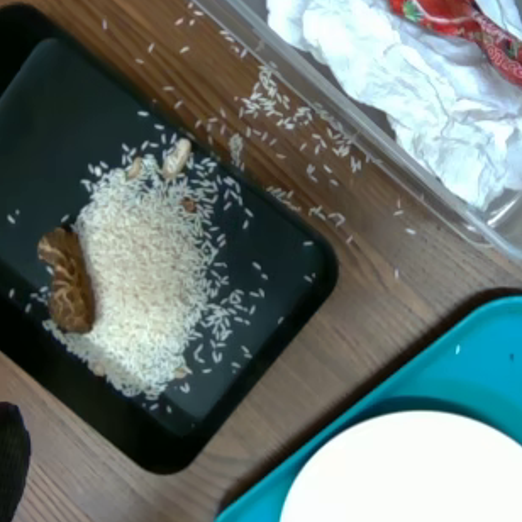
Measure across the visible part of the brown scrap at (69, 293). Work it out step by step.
True size: about 6.9 cm
Edges: (57, 230), (77, 333)
Size in pixels = sqrt((77 - 57)^2 + (333 - 230)^2) = 105 px
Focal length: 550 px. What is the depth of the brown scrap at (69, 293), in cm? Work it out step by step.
Depth = focal length * true size / size in pixels = 550 * 6.9 / 105 = 36.1 cm
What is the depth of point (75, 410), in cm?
36.8
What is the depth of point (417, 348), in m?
0.363
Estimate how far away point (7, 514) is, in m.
0.090
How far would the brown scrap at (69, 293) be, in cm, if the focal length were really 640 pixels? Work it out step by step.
Depth = focal length * true size / size in pixels = 640 * 6.9 / 105 = 42.1 cm
